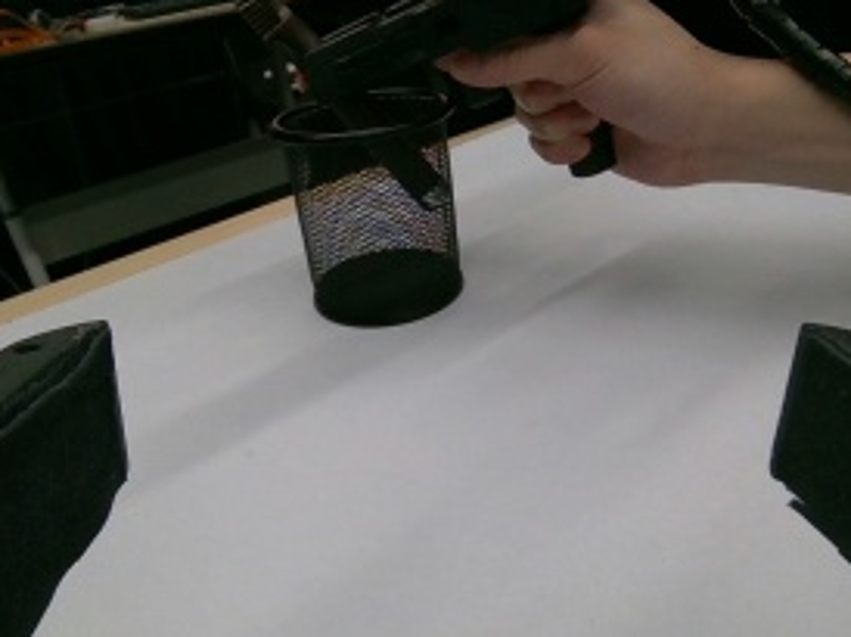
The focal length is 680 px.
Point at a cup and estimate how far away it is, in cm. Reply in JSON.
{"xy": [374, 225], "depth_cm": 32.3}
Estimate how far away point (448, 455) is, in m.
0.26
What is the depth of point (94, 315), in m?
0.41
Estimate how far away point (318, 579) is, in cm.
21.4
